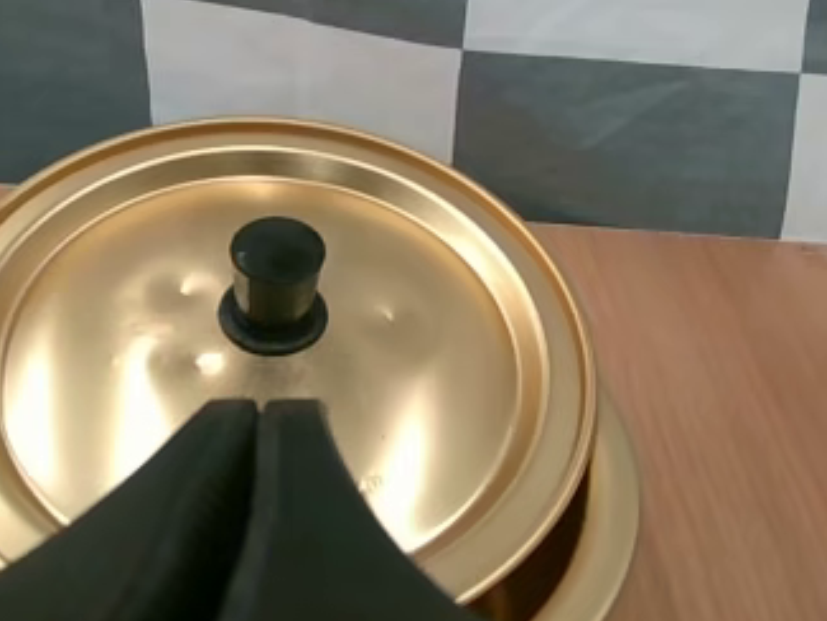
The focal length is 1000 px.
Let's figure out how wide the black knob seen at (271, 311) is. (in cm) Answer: 2.0 cm
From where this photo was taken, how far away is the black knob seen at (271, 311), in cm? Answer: 23.8 cm
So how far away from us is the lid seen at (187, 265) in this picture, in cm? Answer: 27.0 cm
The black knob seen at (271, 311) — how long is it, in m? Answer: 0.033 m
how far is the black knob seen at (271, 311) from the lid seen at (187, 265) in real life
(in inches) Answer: 1.7 in
